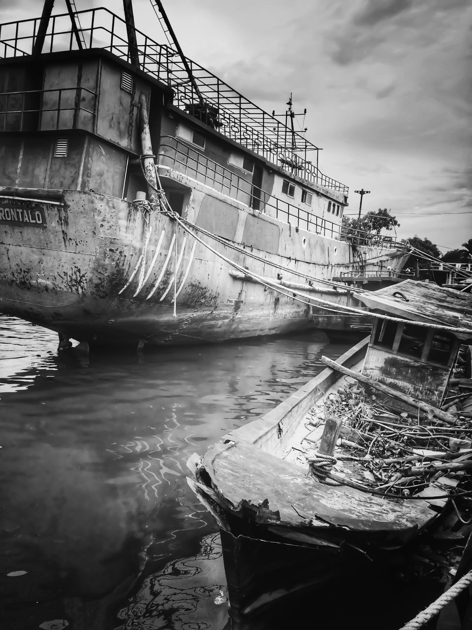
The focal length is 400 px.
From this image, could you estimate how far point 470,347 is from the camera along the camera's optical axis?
441 inches

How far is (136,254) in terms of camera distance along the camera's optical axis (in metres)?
8.95

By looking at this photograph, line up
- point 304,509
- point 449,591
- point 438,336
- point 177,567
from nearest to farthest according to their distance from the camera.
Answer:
point 449,591, point 304,509, point 177,567, point 438,336

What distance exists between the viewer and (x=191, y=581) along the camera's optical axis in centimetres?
296

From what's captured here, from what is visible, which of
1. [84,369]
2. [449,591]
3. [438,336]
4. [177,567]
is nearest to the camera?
[449,591]

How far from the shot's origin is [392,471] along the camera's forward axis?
433 cm

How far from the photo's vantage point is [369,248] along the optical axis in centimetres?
2158

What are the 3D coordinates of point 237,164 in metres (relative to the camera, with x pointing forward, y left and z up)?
(13.64, -0.04, 5.18)

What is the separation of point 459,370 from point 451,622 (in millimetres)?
8741

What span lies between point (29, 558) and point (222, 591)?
60.2 inches

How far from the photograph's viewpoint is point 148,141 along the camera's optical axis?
31.7ft

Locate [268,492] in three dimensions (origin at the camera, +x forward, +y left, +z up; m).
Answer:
(2.71, -0.22, -1.21)

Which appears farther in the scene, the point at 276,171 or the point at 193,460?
the point at 276,171

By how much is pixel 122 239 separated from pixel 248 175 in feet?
23.3

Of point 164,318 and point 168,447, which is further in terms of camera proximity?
point 164,318

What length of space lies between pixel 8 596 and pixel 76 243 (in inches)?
265

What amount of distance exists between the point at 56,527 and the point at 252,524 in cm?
209

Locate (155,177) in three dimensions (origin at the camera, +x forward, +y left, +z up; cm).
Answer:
(941, 191, 326)

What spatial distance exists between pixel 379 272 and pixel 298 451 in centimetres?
1575

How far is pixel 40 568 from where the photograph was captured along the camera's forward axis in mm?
2998

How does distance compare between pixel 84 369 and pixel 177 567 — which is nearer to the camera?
pixel 177 567

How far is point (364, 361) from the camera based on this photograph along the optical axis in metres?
6.95

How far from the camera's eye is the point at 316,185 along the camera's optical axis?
59.2 feet
